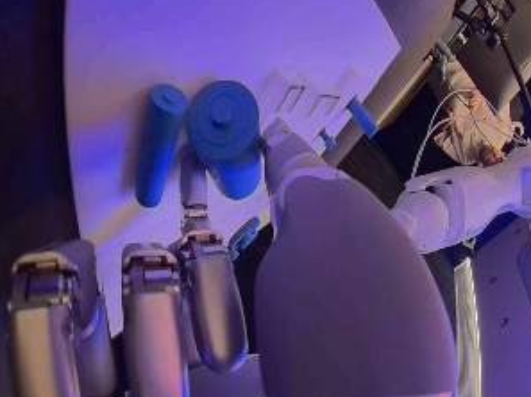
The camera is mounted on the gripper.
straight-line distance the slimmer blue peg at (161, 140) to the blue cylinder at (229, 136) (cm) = 3.3
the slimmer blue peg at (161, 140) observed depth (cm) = 8.7
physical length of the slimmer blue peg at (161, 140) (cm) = 4.9
